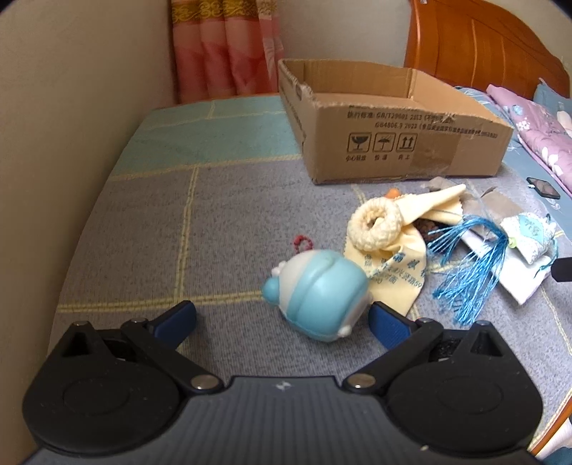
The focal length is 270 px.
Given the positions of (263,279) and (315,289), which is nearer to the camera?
(315,289)

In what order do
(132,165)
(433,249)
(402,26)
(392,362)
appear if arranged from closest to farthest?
(392,362) → (433,249) → (132,165) → (402,26)

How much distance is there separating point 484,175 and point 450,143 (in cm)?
10.2

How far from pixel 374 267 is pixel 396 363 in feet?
0.343

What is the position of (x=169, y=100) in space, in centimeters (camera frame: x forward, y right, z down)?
(57.2, -29.0, -35.8)

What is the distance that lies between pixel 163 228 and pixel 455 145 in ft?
0.934

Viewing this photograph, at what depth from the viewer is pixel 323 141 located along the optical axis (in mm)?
202

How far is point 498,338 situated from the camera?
0.067 metres

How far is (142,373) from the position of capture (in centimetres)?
5.7

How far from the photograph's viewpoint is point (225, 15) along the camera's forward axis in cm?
50.1

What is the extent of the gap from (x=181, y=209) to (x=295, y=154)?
132 mm

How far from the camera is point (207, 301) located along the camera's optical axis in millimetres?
159

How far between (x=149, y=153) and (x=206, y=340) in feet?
0.795

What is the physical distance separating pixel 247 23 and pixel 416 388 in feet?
2.612

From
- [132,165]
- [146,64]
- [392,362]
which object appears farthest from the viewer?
[146,64]

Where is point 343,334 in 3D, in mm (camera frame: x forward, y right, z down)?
(117, 28, 44)

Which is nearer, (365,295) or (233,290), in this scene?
(365,295)

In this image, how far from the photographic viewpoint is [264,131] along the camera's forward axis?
30.9 cm

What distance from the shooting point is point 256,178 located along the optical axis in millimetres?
242

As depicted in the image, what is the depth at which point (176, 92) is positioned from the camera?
0.629 meters

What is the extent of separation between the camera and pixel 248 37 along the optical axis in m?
0.569

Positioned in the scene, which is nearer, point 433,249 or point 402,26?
point 433,249

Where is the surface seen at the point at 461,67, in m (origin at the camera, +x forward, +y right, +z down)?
(0.828, 0.832, -0.805)
